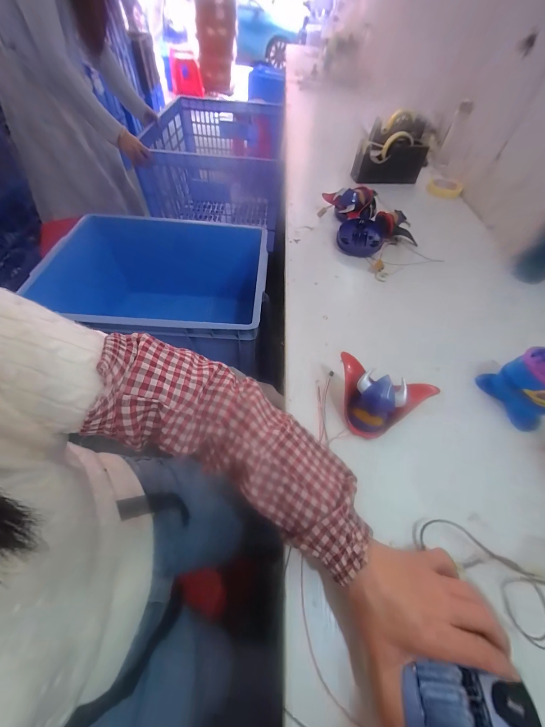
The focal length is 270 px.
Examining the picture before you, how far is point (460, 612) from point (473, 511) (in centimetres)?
22.0

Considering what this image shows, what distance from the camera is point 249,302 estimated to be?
0.988 metres

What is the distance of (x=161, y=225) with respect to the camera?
0.871 meters

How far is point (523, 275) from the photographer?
1.891ft

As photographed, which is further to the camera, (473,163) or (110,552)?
(473,163)

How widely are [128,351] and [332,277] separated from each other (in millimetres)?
456

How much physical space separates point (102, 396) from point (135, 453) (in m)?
0.309

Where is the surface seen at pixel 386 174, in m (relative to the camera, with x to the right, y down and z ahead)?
(0.360, -0.602, 0.808)

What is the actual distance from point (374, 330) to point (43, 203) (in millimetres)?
1603

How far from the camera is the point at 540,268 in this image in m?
0.553

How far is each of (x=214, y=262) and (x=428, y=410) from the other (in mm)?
798

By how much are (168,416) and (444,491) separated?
44.9 cm

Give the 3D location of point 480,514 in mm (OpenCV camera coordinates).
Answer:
(305, 219, 394)

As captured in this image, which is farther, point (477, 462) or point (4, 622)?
point (477, 462)

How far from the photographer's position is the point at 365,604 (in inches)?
9.06

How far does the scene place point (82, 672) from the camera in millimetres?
247

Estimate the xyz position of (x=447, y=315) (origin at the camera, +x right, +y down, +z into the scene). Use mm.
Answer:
(355, -102, 530)

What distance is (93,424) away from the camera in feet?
0.708

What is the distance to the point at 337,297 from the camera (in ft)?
1.843

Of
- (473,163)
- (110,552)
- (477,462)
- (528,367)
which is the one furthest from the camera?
(473,163)

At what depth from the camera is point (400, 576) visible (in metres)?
0.244

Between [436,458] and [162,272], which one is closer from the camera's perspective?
[436,458]

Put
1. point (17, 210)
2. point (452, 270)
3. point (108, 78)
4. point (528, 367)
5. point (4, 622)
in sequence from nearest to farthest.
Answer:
point (4, 622) → point (528, 367) → point (452, 270) → point (108, 78) → point (17, 210)
